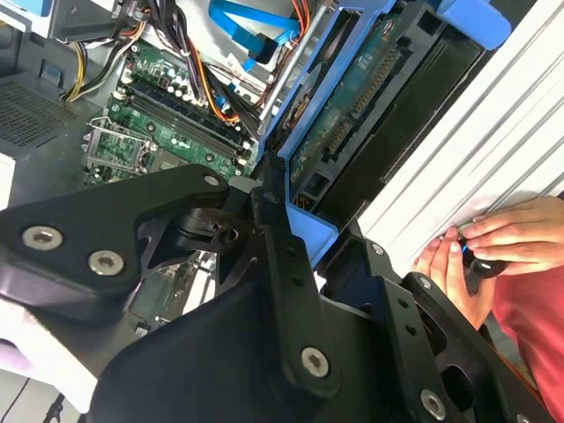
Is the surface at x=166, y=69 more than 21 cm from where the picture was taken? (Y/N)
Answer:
Y
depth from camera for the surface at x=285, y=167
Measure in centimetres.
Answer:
About 14.9 cm.
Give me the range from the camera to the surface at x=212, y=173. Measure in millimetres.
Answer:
That's 116 mm.
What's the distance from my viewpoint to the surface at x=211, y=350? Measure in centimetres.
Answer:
Looks like 6.7 cm.
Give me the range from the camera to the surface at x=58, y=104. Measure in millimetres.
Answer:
Its depth is about 370 mm.
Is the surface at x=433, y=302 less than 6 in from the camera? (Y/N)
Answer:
Y
